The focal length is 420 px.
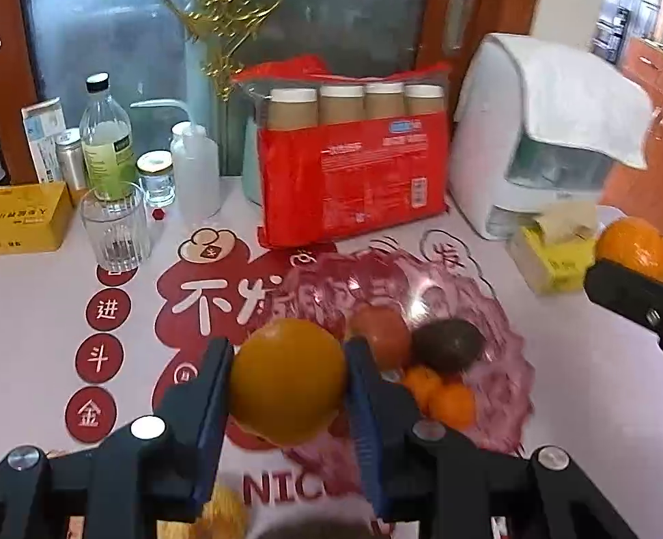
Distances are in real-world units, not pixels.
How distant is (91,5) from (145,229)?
34.0 centimetres

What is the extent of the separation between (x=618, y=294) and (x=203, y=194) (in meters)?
0.507

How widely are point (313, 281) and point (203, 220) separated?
0.718 feet

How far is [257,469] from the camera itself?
0.341 metres

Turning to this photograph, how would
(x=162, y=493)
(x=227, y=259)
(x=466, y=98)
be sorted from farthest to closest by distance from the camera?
(x=466, y=98) > (x=227, y=259) > (x=162, y=493)

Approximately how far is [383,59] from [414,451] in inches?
24.90

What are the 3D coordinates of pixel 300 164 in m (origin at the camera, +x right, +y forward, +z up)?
(-0.035, 0.471, 0.120)

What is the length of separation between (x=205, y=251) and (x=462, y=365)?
13.34 inches

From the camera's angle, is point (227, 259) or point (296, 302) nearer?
point (296, 302)

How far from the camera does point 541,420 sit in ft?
1.341

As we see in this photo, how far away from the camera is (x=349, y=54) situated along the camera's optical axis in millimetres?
577

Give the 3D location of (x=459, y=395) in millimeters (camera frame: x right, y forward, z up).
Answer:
(118, 359, -114)

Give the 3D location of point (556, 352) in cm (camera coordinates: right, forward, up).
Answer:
(29.2, 47.9, -10.9)

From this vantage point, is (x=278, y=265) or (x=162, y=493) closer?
(x=162, y=493)

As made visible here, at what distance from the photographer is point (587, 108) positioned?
1.482 ft

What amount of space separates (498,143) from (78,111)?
2.045ft

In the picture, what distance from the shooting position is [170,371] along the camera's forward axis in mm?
394

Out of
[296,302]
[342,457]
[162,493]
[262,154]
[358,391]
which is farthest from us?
[262,154]

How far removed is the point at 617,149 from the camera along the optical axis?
0.490 meters

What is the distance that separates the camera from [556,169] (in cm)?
53.7

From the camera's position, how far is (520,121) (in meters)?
0.453

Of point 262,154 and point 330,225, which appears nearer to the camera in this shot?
point 262,154

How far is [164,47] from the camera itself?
50.8 cm
